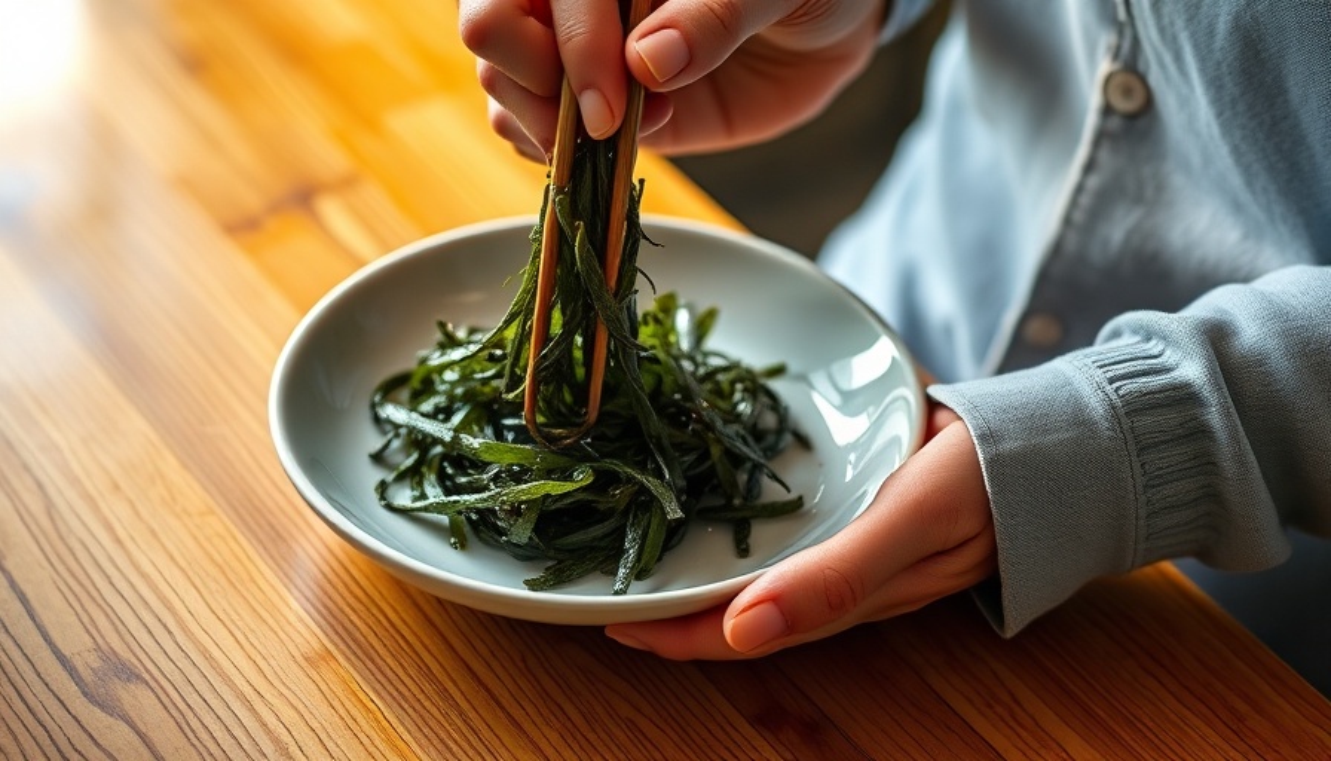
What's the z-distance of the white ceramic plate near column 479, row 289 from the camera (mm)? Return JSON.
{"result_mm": 678}
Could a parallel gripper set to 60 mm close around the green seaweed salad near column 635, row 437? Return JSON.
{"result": false}
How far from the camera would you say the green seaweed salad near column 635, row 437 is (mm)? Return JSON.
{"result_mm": 618}
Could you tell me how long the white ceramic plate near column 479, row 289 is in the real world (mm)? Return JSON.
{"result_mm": 204}
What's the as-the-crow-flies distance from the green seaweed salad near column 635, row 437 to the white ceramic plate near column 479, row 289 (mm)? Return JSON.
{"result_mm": 93}
